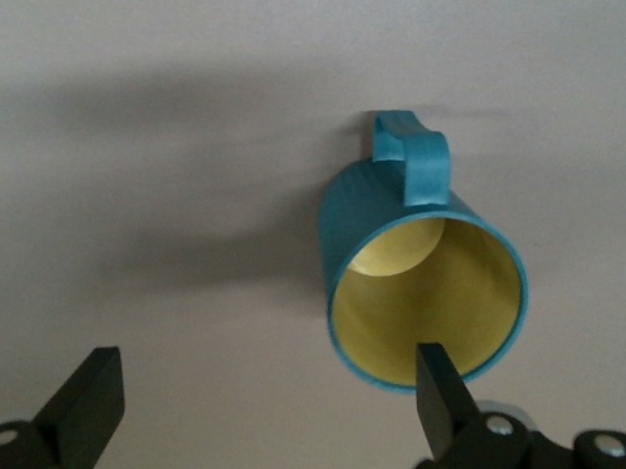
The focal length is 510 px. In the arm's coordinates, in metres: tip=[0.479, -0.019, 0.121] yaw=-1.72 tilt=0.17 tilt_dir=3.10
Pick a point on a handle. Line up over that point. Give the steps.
Handle: at (404, 140)
Going straight down, the gripper lands at: (278, 210)
Gap right in the picture ≈ 0.051 m
Gap up in the picture ≈ 0.058 m
Picture right, in the arm's axes = (cos(yaw), sin(yaw)) = (cos(-1.72), sin(-1.72)) = (-0.149, -0.989)
Picture up, in the arm's axes = (-sin(yaw), cos(yaw)) = (0.989, -0.149)
Move = gap right × picture right + gap up × picture up = 0.051 × (-0.149, -0.989) + 0.058 × (0.989, -0.149) = (0.050, -0.059) m
Target = tip + move = (0.479, -0.019) + (0.050, -0.059) = (0.529, -0.078) m
Distance to move = √(0.050² + (-0.059)²) = 0.077 m
Lined up before moving (within 0.02 m)? 0.077 ≥ 0.02, so no
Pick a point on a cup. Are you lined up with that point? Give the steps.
Cup: at (416, 269)
Going straight down, the gripper lands at: (278, 210)
Gap right in the picture ≈ 0.077 m
Gap up in the picture ≈ -0.034 m
Picture right, in the arm's axes = (cos(yaw), sin(yaw)) = (cos(-1.72), sin(-1.72)) = (-0.149, -0.989)
Picture up, in the arm's axes = (-sin(yaw), cos(yaw)) = (0.989, -0.149)
Move = gap right × picture right + gap up × picture up = 0.077 × (-0.149, -0.989) + (-0.034) × (0.989, -0.149) = (-0.045, -0.071) m
Target = tip + move = (0.479, -0.019) + (-0.045, -0.071) = (0.434, -0.090) m
Distance to move = √((-0.045)² + (-0.071)²) = 0.084 m
Lined up (within 0.02 m)? 0.084 ≥ 0.02, so no
